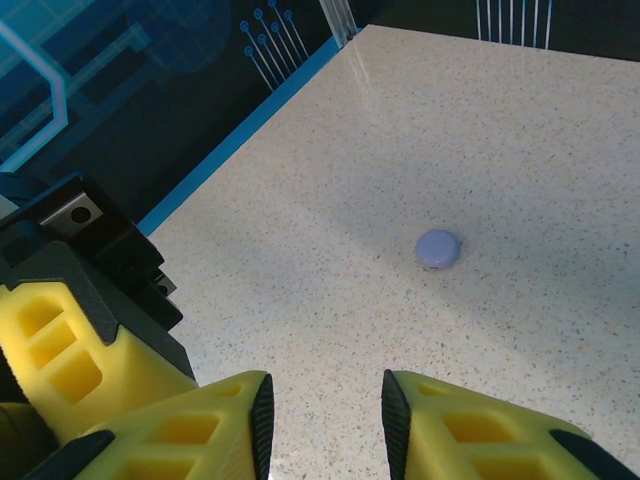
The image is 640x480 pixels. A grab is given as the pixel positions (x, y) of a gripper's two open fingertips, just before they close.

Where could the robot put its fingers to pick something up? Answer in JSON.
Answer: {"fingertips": [[409, 261], [469, 244]]}

